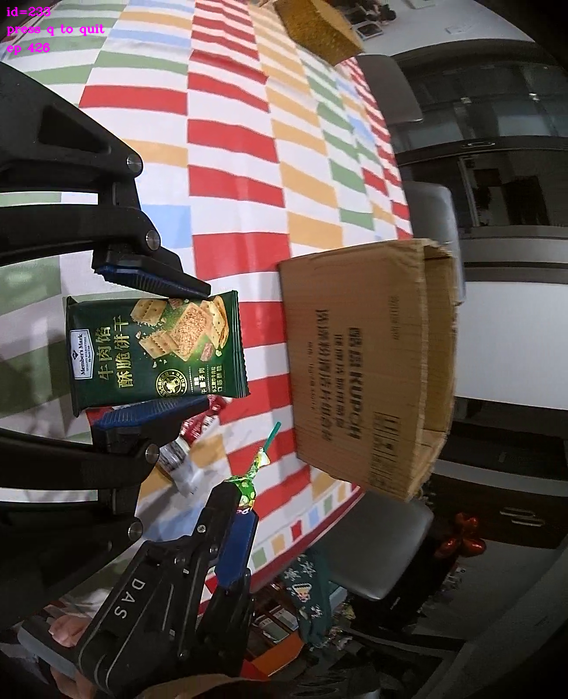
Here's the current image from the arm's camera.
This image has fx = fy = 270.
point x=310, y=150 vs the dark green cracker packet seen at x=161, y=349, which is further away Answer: point x=310, y=150
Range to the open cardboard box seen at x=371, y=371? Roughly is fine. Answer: 21 cm
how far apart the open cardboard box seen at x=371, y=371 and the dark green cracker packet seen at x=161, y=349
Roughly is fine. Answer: 16 cm
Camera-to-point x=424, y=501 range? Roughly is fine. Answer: 184 cm
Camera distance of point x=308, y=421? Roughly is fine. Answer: 27 cm
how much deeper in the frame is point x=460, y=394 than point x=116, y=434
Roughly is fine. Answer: 106 cm
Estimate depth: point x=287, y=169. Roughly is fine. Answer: 27 cm
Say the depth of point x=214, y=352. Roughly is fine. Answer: 12 cm
